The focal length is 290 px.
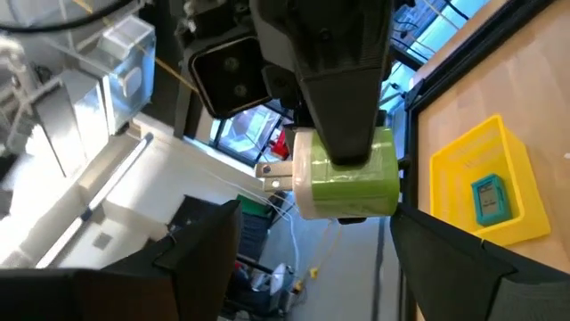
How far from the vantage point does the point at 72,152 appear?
3.216 m

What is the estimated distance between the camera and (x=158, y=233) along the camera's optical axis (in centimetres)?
428.9

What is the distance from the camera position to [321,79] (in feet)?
0.351

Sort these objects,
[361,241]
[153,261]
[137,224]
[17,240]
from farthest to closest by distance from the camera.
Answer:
[137,224] > [17,240] > [361,241] > [153,261]

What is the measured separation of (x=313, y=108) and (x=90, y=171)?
4437 millimetres

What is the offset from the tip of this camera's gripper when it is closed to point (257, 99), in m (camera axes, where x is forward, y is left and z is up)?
(0.081, 0.030, 0.061)

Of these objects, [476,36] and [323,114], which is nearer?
[323,114]

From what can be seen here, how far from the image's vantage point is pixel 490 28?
52.6cm

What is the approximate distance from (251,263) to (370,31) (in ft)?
12.596

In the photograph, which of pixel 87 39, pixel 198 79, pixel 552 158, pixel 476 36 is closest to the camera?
pixel 198 79

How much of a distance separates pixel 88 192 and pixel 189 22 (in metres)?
4.333

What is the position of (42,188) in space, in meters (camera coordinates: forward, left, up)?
(3.174, 2.732, -0.279)

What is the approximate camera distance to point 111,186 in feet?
11.851

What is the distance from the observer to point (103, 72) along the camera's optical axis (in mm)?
2948

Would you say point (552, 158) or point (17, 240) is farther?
point (17, 240)

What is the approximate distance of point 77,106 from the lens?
290.6cm

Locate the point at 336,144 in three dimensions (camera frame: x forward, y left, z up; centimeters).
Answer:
(9.4, -1.6, 0.6)

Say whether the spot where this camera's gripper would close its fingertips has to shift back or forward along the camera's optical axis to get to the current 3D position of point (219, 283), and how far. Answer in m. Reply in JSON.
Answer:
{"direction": "back", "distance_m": 0.026}

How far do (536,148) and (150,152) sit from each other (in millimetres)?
4758

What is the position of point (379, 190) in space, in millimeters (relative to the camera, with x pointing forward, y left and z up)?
(95, -30, -9)

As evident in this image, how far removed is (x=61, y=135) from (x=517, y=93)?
3.652 metres

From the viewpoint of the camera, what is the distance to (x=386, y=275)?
1.825 metres

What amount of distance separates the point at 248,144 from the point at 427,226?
187.48 inches

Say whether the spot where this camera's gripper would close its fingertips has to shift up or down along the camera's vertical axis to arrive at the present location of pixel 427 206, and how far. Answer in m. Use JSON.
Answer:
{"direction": "down", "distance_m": 0.053}

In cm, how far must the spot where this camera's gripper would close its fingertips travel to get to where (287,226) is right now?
447.5

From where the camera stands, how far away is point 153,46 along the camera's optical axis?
3308mm

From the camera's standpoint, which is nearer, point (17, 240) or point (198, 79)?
point (198, 79)
